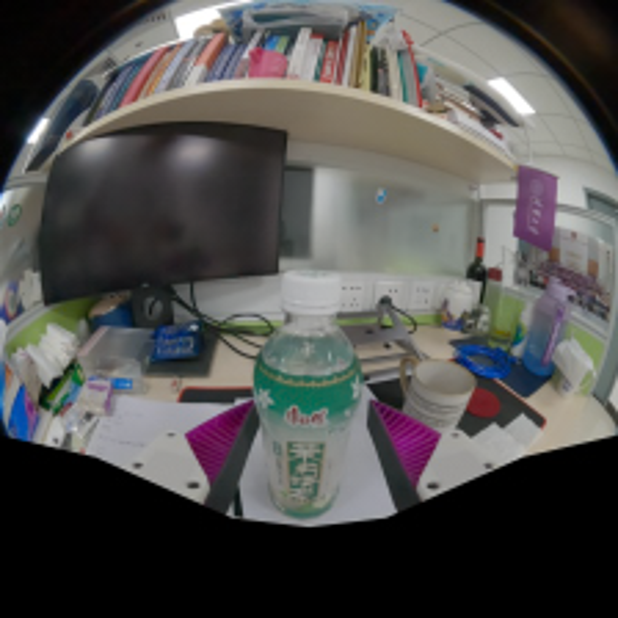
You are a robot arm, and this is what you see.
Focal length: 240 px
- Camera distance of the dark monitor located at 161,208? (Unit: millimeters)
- 349 mm
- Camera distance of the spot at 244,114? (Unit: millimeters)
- 317 mm
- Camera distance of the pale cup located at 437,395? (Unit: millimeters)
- 228 mm
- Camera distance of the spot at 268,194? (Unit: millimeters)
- 438 mm
